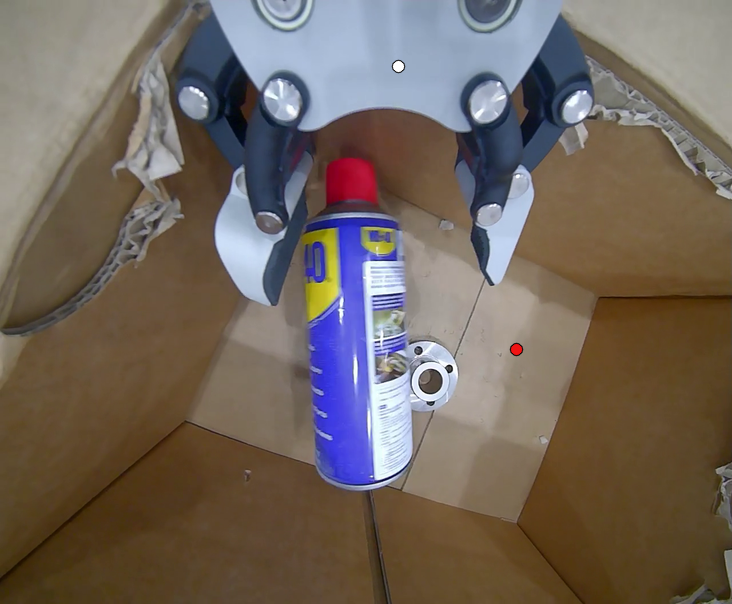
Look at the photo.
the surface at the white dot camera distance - 0.052 m.
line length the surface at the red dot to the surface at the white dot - 0.236 m.
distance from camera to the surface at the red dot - 0.237 m.
